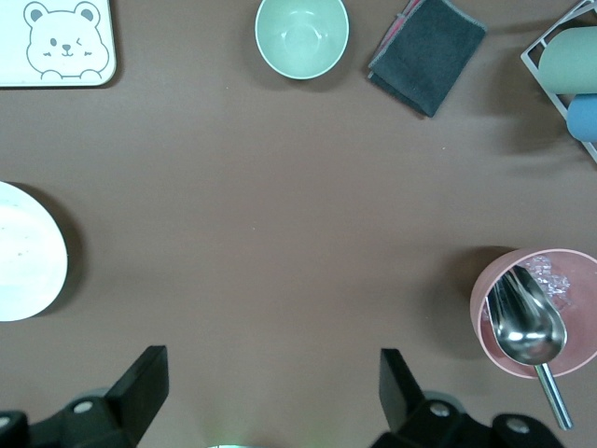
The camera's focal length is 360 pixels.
30 cm: is the spot at x=166, y=272 farther than that from the camera? Write 1 for yes and 0 for no.
Answer: 1
How far away from the viewer does the spot at x=2, y=136 sit, in cm?
Answer: Maybe 53.8 cm.
The spot at x=207, y=327 is it farther from camera than the spot at x=439, y=75? Write 1 for yes and 0 for no.
Answer: 1
Is the spot at x=173, y=251 farther from the camera than the spot at x=425, y=410, or is it the other way around?
Answer: The spot at x=173, y=251 lies farther out.
Quick one: depth of the spot at x=499, y=221, in cm?
Answer: That's 56.9 cm.
Estimate, in the real 3D scene, the distance from the spot at x=173, y=251 to the spot at x=425, y=410. In cm, please.
Answer: approx 52.9 cm
